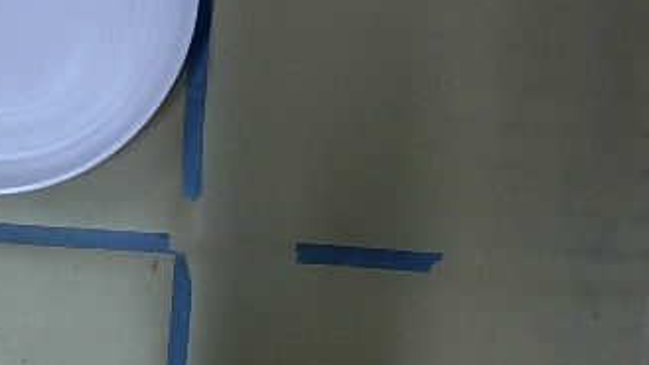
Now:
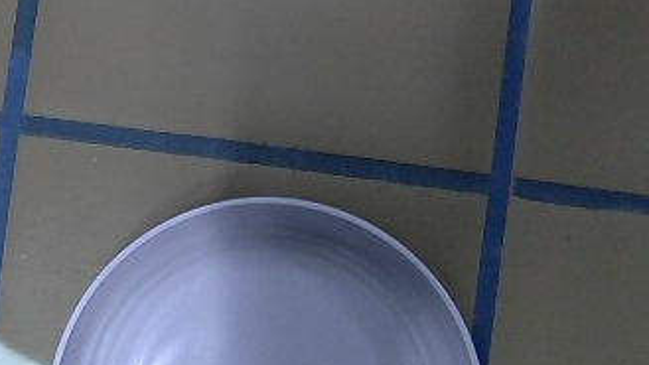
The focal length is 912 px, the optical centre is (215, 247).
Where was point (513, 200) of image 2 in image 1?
out of view
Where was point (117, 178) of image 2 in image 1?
out of view
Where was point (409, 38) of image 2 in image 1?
out of view
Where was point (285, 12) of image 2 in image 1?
out of view
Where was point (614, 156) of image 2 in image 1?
out of view
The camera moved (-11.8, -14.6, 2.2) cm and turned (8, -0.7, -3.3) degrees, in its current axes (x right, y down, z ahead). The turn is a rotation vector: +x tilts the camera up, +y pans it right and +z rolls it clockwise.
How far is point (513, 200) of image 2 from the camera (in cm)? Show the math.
Same point in image 1: out of view, so can't triangulate
Depth ≈ 44.3 cm
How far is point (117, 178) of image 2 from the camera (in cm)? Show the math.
Same point in image 1: out of view, so can't triangulate
Depth ≈ 44.4 cm
